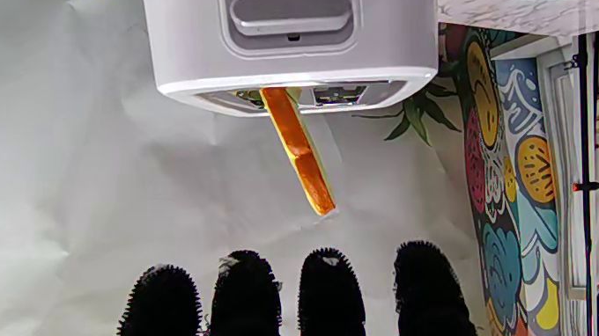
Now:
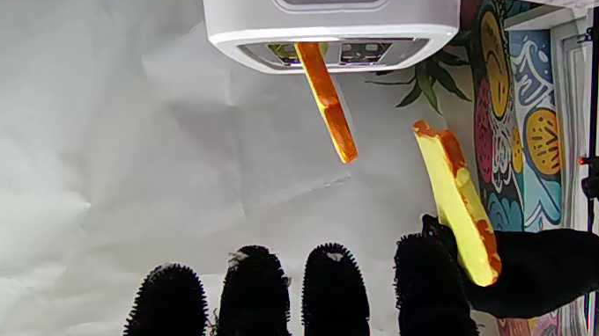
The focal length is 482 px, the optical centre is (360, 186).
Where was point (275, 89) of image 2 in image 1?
[257, 128]
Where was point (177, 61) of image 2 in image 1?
[158, 101]
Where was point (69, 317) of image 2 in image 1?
out of view
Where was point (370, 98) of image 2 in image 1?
[358, 132]
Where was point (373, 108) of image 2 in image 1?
[361, 143]
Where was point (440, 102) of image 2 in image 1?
[430, 134]
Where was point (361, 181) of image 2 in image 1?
[351, 217]
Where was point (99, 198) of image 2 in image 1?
[78, 246]
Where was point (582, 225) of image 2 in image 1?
[580, 252]
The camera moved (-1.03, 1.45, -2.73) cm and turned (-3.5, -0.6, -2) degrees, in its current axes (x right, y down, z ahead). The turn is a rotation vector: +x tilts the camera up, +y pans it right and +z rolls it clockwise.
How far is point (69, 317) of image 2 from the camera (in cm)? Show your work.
Same point in image 1: out of view, so can't triangulate
Depth ~ 78.3 cm
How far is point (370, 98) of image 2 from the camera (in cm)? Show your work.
Same point in image 1: (358, 132)
Lens distortion: small
With the camera's turn undone = (358, 132) rotated by (3.5, 0.6, 2) degrees = (365, 102)
Disparity in x = 365 - 370 = -5 px, too small to triangulate
Depth ~ 105.6 cm
